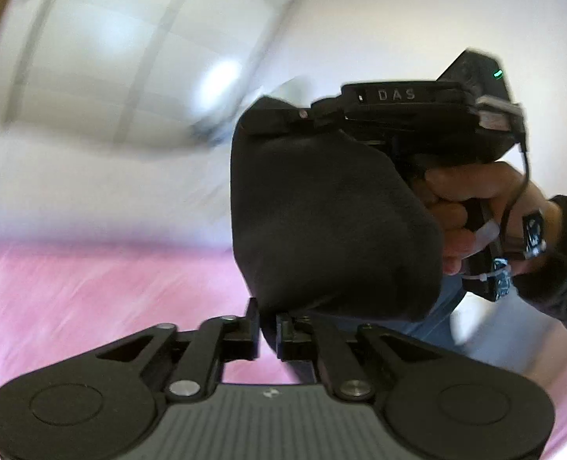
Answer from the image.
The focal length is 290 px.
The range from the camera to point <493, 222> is 7.0 inches.
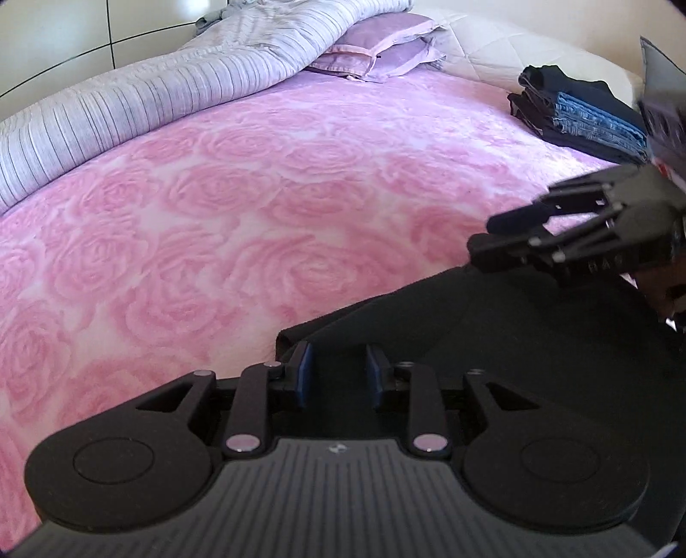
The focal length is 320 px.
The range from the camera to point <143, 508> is 1.5 inches.
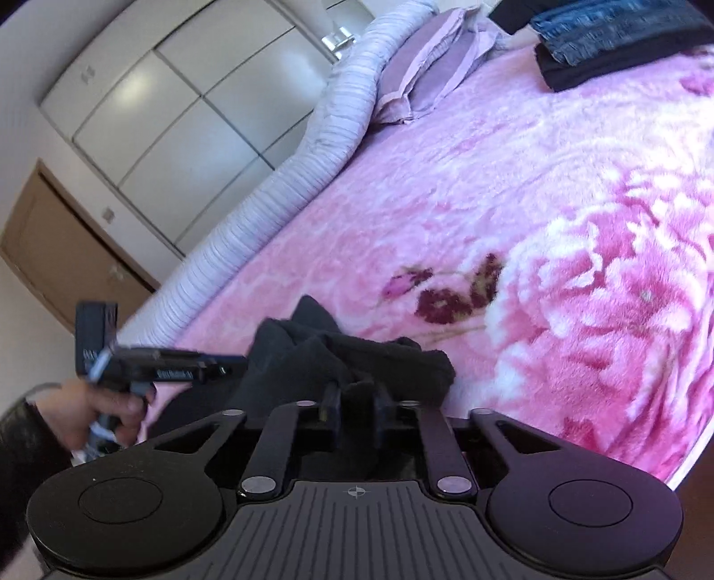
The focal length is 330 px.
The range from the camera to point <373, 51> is 29.3 inches.
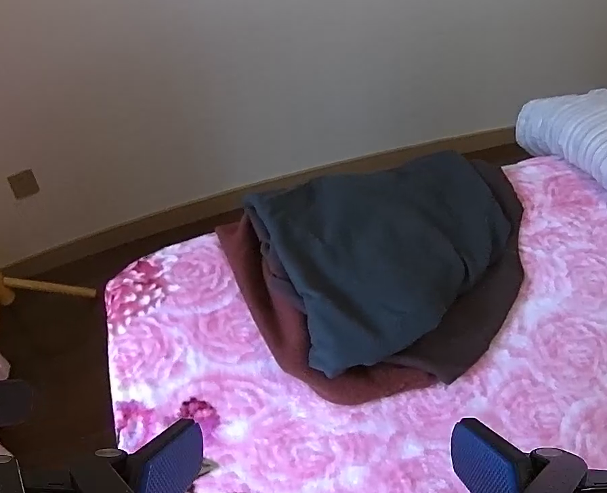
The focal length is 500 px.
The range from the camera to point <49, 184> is 55.6 inches.
